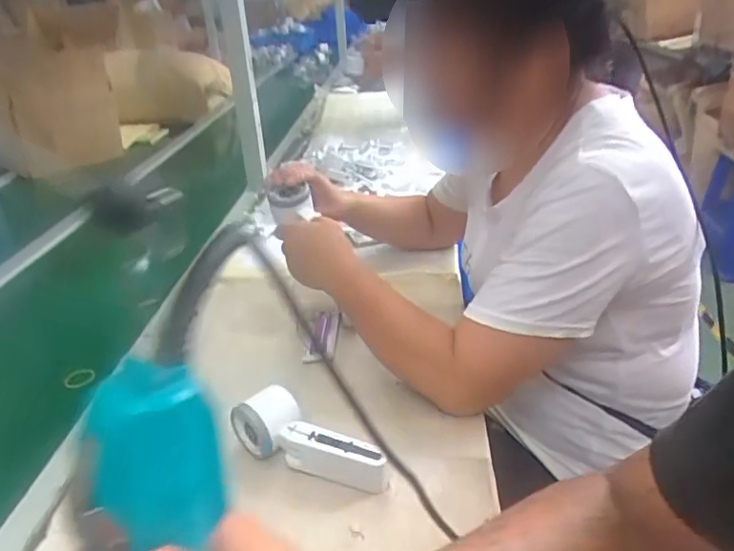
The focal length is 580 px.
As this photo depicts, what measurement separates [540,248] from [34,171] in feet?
5.15

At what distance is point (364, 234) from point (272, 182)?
23.3cm

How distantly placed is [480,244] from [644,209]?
22.1cm

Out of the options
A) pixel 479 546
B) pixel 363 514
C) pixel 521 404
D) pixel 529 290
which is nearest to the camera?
pixel 479 546

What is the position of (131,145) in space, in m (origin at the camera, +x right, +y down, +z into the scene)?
(-0.759, -0.419, 1.853)

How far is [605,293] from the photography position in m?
0.58

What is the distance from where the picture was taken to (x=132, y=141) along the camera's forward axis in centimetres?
185.0

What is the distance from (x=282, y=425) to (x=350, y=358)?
6.98 inches

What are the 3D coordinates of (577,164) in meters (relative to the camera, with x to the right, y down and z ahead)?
(0.208, -0.110, 0.571)

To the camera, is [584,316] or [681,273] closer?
[584,316]

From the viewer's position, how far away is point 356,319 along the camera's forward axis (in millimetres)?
668

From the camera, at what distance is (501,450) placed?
74.0 cm

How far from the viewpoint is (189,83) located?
1.92 meters

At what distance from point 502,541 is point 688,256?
1.426 feet

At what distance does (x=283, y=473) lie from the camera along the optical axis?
1.849 feet

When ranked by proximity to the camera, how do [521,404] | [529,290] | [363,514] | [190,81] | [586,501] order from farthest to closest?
1. [190,81]
2. [521,404]
3. [529,290]
4. [363,514]
5. [586,501]

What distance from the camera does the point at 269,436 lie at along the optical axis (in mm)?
571

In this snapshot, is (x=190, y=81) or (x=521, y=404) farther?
(x=190, y=81)

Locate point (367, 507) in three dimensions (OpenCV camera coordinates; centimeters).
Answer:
(0.0, 20.9, 52.0)

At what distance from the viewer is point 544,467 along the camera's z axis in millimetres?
730

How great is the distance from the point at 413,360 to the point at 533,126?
33.6 cm

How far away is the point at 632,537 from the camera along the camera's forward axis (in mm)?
359

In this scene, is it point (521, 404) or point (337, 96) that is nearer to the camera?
point (521, 404)
